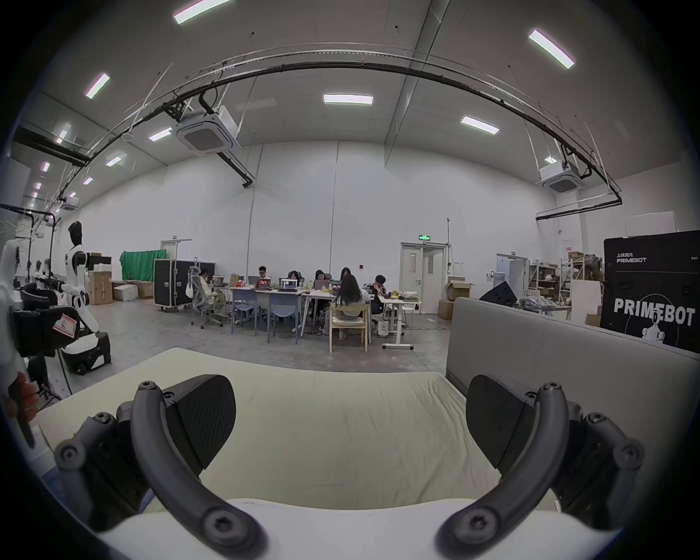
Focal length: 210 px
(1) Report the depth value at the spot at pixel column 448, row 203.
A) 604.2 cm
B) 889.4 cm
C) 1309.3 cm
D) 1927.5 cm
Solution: A
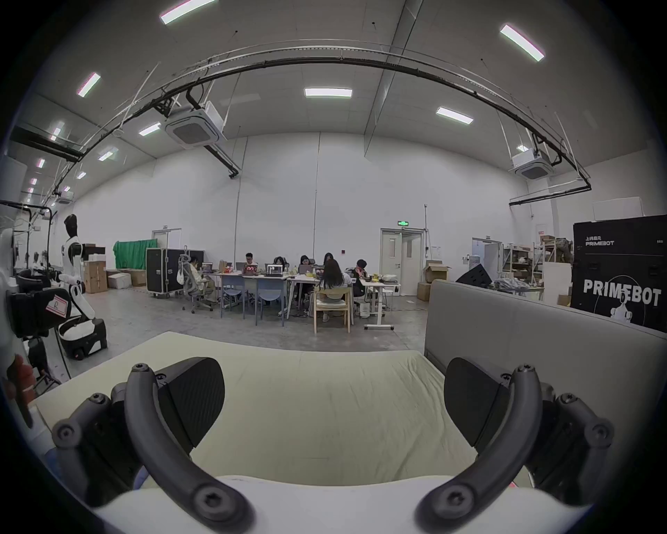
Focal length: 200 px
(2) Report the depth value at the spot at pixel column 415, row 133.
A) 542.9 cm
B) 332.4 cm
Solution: A
